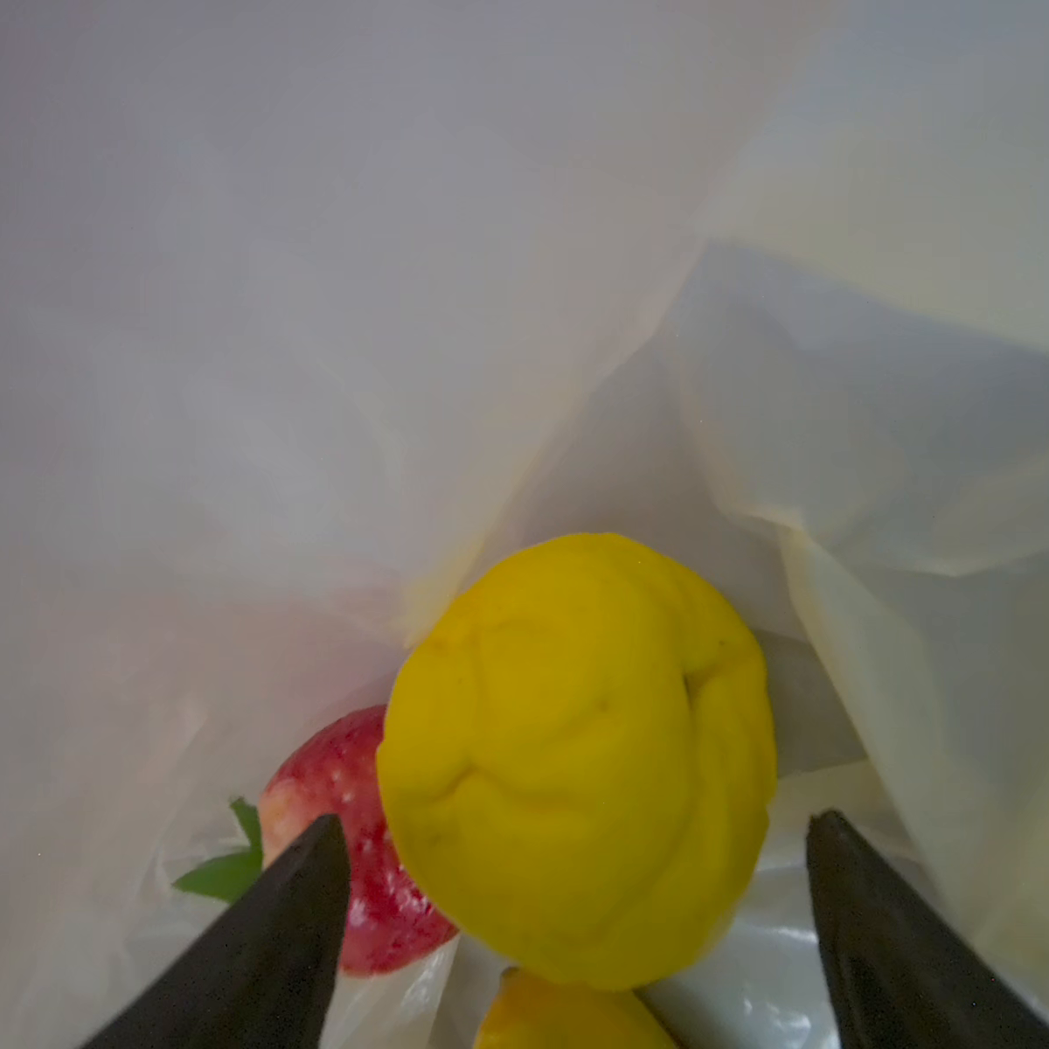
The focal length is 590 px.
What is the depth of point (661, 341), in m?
0.136
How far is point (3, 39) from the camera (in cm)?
25.5
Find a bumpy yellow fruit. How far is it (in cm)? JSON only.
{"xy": [575, 726], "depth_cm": 9.1}
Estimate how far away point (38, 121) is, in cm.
25.8
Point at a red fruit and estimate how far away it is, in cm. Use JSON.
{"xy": [382, 892], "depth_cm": 11.8}
